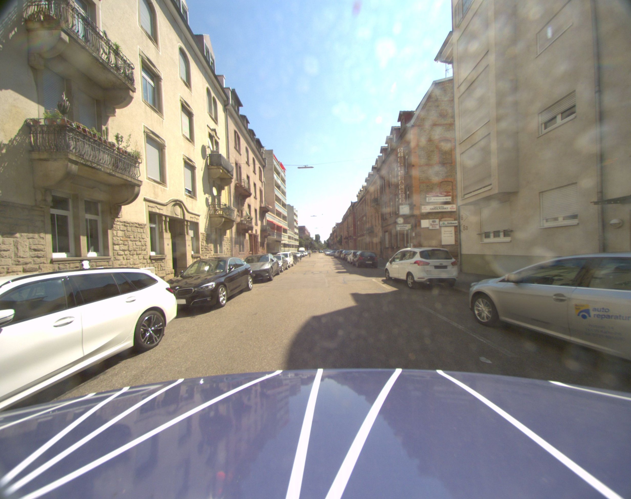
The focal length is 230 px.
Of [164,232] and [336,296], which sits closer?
[336,296]

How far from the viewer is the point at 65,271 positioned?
712 cm

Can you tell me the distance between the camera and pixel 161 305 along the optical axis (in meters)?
4.46

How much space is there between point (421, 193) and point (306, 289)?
582 inches

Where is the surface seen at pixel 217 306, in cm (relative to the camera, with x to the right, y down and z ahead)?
(-276, 161, 661)

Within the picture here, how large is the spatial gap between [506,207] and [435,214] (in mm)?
10190

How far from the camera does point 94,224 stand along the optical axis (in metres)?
8.48

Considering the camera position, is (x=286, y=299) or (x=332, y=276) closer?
(x=286, y=299)

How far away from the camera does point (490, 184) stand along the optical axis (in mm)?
9433

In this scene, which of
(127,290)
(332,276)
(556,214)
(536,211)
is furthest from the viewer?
(332,276)

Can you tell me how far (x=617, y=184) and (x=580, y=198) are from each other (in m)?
0.91

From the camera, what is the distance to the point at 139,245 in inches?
399

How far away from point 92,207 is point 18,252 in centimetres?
303

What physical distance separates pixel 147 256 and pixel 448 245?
2090 cm

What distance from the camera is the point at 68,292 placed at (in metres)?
3.12

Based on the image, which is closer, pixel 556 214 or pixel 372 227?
pixel 556 214

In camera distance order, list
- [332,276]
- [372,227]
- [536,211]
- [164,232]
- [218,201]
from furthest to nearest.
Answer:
[372,227] > [218,201] > [332,276] > [164,232] > [536,211]

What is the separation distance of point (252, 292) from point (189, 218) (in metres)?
7.36

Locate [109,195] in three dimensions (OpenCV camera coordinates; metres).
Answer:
(-7.49, -1.94, 8.67)

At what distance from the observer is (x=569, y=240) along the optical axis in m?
7.02

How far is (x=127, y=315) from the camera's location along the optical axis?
12.1 ft

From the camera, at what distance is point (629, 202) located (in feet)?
18.4

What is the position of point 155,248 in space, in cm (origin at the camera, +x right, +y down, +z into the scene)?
(-786, -4, 1163)
